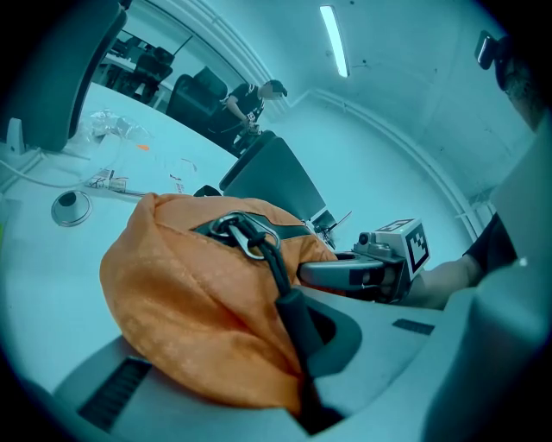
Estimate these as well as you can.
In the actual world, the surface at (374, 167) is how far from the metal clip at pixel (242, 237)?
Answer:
Roughly 2.63 meters in a straight line.
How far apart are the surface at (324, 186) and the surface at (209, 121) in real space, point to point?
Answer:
Straight line: 1.95 meters.
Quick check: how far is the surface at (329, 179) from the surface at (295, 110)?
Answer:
Around 2.06 meters, point to point.
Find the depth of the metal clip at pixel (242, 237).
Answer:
0.09 meters, roughly.
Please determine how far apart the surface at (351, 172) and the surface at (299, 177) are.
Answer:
I'd say 2.07 meters.
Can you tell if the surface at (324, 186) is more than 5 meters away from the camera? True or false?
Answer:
false
